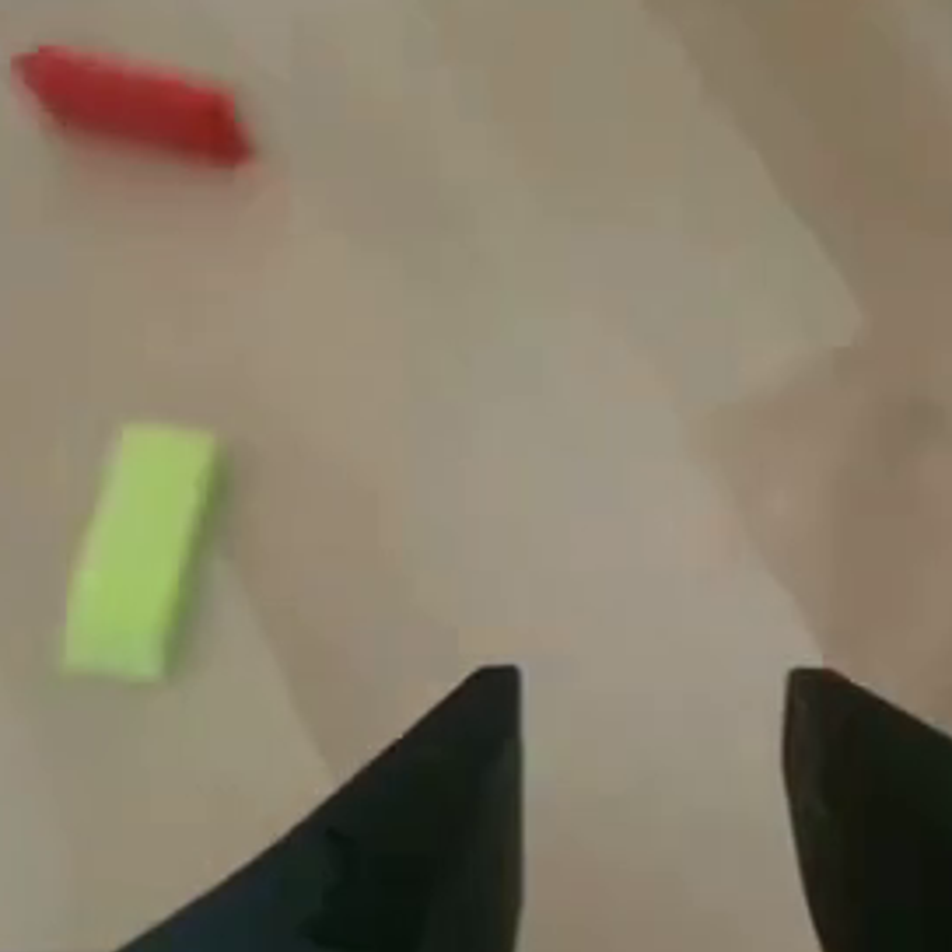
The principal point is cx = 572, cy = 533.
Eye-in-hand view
> Give me the signed offset of the red crayon from the camera along each of the axes x right, y down, z forward, in centimeters.
(-9.5, -9.1, 24.6)
> Measured from the camera, what are the coordinates of the yellow eraser along x right, y down, z forward? Please use centimeters.
(-8.3, 0.5, 22.1)
